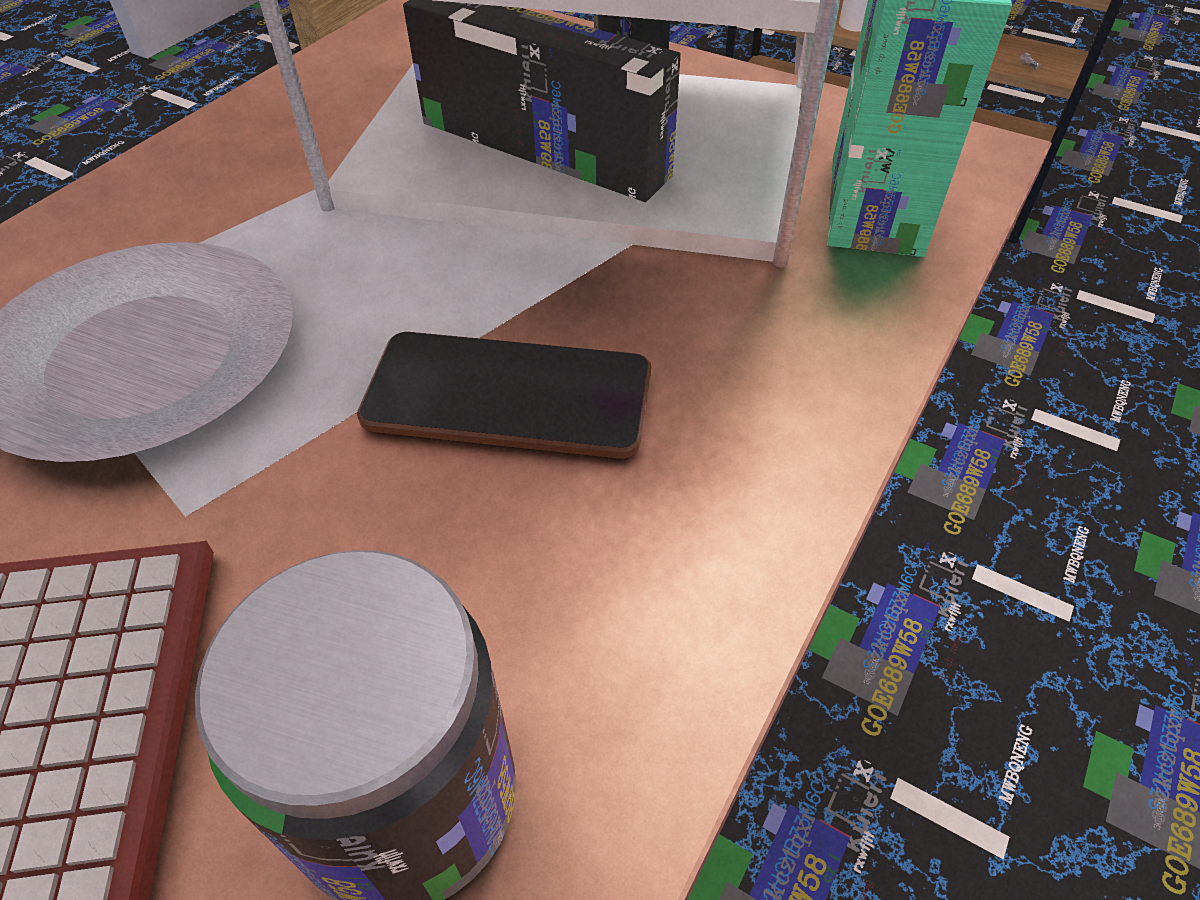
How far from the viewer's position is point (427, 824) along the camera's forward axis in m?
0.254

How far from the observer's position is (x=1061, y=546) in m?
1.270

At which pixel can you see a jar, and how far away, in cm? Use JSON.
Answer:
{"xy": [361, 726], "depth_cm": 23.7}

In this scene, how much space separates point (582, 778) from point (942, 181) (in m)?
0.397

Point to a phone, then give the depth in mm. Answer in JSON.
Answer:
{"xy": [509, 394], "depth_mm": 467}

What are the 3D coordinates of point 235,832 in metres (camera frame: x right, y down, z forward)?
(-0.140, 0.147, 0.331)

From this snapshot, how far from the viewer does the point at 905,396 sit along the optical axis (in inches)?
18.73

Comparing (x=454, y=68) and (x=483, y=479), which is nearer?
(x=483, y=479)

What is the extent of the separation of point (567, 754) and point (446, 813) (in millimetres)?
97

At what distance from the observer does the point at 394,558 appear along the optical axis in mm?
272

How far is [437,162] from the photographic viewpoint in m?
0.602

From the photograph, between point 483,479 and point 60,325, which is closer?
point 483,479

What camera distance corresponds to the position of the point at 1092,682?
1133mm

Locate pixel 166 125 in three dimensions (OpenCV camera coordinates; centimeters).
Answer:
(-103.1, -77.2, 205.0)

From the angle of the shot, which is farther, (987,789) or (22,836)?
(987,789)

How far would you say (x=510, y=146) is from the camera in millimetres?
601

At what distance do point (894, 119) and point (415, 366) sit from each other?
30.5cm

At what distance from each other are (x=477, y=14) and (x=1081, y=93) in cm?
135.4

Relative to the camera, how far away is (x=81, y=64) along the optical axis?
2248 millimetres
